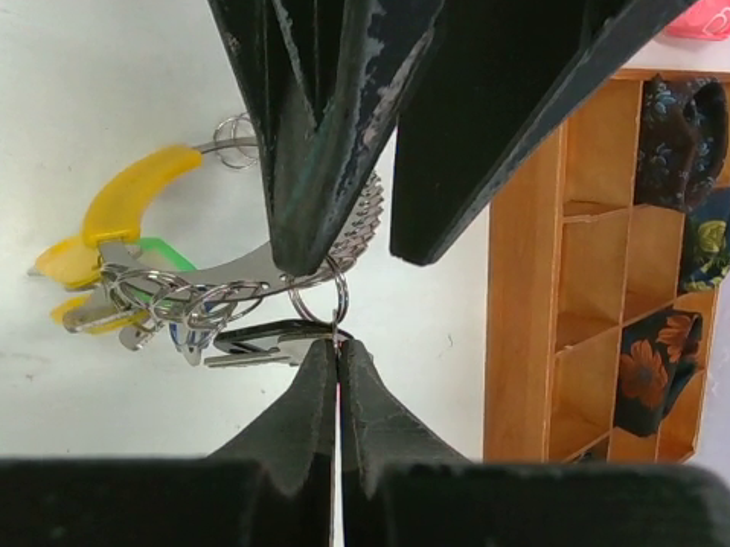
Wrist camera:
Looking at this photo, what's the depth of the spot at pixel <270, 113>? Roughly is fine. That's 117 millimeters.
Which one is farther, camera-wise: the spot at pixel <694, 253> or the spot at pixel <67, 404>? Farther: the spot at pixel <694, 253>
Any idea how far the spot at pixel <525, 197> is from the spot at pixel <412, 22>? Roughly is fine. ~291 millimeters
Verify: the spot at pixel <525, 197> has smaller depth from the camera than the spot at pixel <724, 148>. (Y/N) Y
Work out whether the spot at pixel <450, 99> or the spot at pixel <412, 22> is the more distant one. the spot at pixel <450, 99>
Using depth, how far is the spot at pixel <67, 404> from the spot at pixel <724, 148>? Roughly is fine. Straight line: 439 millimeters.
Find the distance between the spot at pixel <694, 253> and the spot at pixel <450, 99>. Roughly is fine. 411 millimeters or so.
